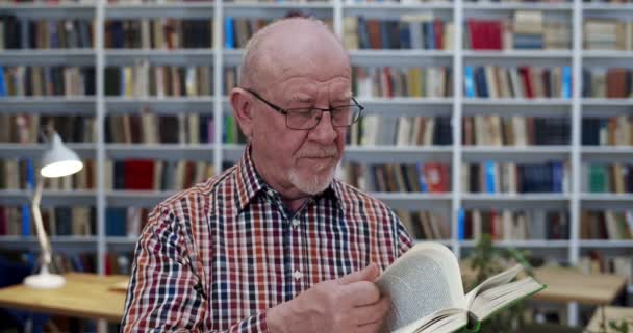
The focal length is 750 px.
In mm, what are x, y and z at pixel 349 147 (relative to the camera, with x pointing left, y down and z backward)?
(-249, -146, -5676)

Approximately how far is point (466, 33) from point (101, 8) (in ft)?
9.22

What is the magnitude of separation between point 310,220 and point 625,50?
4.92 meters

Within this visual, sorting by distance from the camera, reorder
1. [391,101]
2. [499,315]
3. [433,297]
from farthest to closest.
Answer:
[391,101] → [499,315] → [433,297]

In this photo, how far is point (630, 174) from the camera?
570 cm

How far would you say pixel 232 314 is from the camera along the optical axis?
1.30 metres

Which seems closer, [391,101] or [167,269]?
[167,269]

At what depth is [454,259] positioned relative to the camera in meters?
1.02

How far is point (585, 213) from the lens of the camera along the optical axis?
570cm

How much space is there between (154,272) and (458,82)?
183 inches

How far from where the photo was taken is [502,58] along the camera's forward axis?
586cm

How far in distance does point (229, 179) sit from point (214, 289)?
24 centimetres

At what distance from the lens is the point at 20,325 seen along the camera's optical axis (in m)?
3.69

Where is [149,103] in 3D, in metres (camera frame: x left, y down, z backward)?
(1.34, -0.51, -6.01)

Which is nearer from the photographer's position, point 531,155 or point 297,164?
point 297,164

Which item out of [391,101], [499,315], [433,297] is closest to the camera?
[433,297]

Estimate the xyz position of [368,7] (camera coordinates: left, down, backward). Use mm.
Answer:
(-399, -1230, -5789)

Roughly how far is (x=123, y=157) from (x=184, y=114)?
741mm

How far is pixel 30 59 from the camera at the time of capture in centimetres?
609

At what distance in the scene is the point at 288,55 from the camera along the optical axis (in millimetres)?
1320

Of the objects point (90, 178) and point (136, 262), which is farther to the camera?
point (90, 178)

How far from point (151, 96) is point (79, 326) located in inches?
69.9

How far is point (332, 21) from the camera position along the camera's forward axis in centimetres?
572
